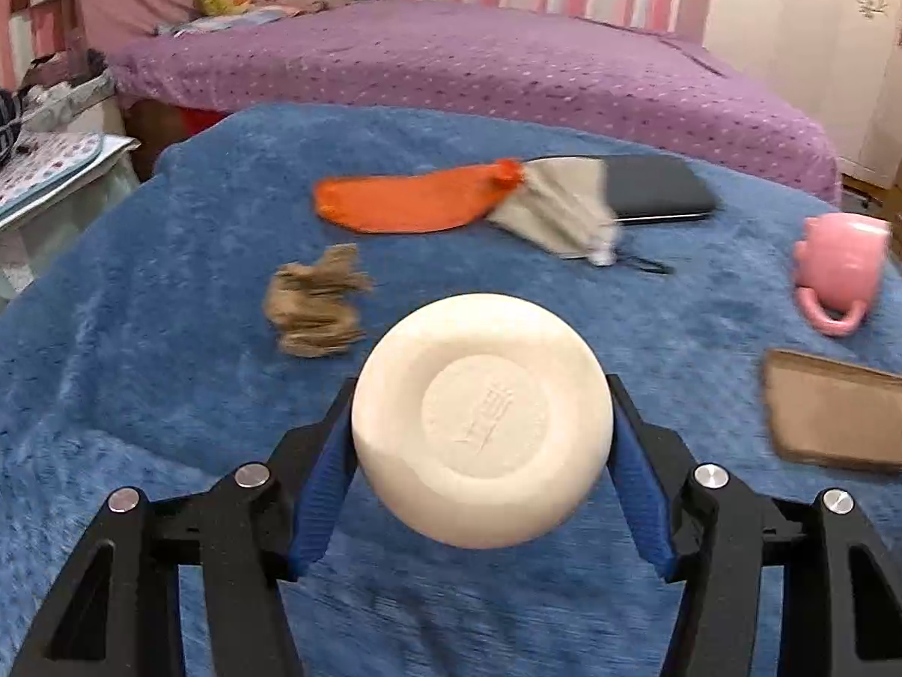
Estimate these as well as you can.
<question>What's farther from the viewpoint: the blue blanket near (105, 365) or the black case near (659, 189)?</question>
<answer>The black case</answer>
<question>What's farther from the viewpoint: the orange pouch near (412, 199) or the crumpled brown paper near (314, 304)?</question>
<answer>The orange pouch</answer>
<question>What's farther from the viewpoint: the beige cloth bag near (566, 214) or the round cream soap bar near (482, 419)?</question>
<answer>The beige cloth bag</answer>
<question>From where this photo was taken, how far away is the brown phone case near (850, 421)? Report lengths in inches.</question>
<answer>7.5 in</answer>
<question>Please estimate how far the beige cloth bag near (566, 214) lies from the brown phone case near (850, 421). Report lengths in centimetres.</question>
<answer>22.5 cm</answer>
